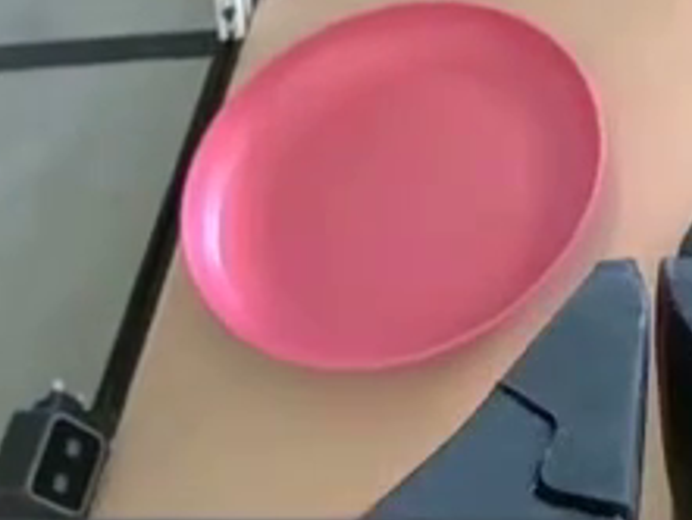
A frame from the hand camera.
Distance (the spot at (605, 333), the spot at (593, 227)) (centimetres): 53.0
which farther the spot at (605, 333) vs the spot at (605, 189): spot at (605, 189)
the spot at (129, 192) vs the spot at (593, 227) closest: spot at (593, 227)
depth of the spot at (446, 399) (centimetres): 57.9
